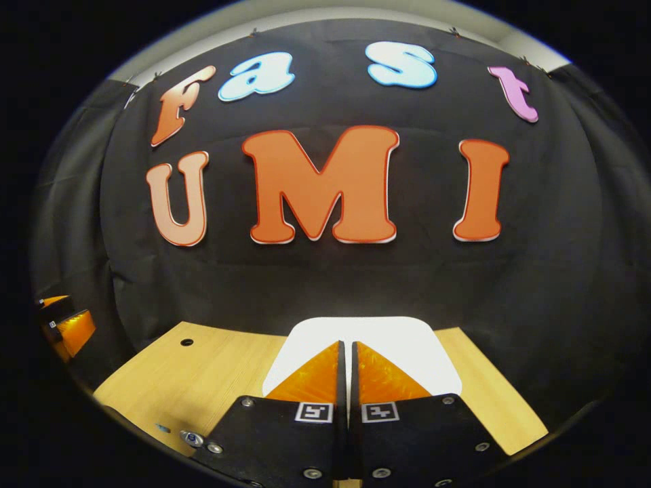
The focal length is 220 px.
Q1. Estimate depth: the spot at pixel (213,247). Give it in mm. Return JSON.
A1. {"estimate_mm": 512}

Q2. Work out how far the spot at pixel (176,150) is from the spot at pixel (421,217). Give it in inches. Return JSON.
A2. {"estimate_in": 26.0}

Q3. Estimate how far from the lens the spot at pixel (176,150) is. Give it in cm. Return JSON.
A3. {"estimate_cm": 42.8}

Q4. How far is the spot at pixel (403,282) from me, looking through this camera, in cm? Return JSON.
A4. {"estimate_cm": 50.7}

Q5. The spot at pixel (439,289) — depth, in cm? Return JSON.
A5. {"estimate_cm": 51.0}

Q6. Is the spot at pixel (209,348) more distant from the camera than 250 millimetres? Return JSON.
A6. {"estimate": true}

